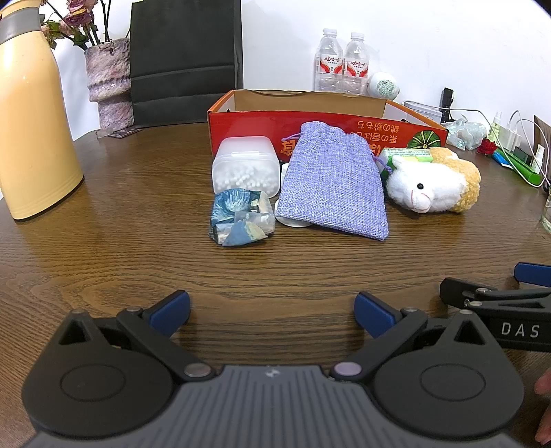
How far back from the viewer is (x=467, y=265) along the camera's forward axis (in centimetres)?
18.2

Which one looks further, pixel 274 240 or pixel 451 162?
pixel 451 162

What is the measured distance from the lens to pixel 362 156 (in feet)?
0.840

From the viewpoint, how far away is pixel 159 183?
0.935 ft

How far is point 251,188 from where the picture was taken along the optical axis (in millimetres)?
241

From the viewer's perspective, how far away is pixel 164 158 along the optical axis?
13.79 inches

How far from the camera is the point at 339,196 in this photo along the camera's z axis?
0.215 m

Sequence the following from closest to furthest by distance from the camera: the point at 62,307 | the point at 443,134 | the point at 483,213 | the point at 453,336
1. the point at 453,336
2. the point at 62,307
3. the point at 483,213
4. the point at 443,134

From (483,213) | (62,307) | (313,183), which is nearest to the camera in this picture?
(62,307)

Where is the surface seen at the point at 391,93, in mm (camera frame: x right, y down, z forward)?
(284, -333, 514)

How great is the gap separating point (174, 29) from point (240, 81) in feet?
0.672

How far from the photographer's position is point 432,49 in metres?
0.475

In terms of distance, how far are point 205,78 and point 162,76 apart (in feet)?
0.329

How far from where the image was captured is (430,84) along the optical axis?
0.545 metres

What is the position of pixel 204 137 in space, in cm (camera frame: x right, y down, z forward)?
(-12.3, -16.6, 42.2)

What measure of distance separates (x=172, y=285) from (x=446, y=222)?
0.265 metres

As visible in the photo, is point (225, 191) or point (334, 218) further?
point (225, 191)

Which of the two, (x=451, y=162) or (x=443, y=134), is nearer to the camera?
(x=451, y=162)

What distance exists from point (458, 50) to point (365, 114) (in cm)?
43.9

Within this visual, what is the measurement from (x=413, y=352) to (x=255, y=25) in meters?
0.682

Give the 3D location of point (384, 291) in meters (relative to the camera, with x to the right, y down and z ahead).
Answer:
(0.076, 0.041, 0.165)

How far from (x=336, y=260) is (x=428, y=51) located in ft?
2.305

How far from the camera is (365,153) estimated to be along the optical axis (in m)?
0.259
